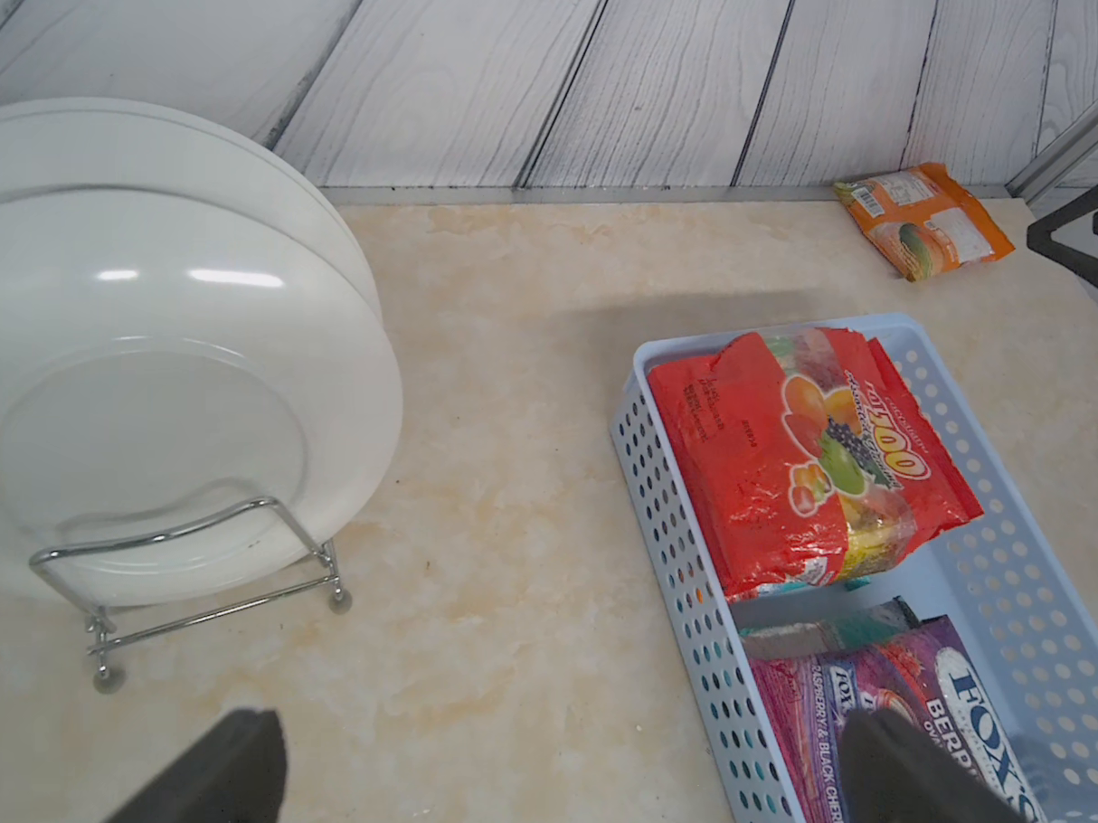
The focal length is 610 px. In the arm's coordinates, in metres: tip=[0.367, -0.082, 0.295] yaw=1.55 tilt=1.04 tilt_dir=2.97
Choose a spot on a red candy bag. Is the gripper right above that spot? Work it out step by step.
Red candy bag: at (804, 456)
Spot straight below the gripper: (416, 765)
Gap right in the picture ≈ 0.190 m
Gap up in the picture ≈ 0.138 m
Picture right, in the arm's axes = (cos(yaw), sin(yaw)) = (cos(1.55), sin(1.55)) = (0.021, 1.000)
Picture up, in the arm's axes = (-sin(yaw), cos(yaw)) = (-1.000, 0.021)
Move = gap right × picture right + gap up × picture up = 0.190 × (0.021, 1.000) + 0.138 × (-1.000, 0.021) = (-0.134, 0.193) m
New position = tip + move = (0.367, -0.082) + (-0.134, 0.193) = (0.233, 0.111) m
Length of the move = √((-0.134)² + 0.193²) = 0.235 m
Lined up (within 0.02 m)? 0.235 ≥ 0.02, so no
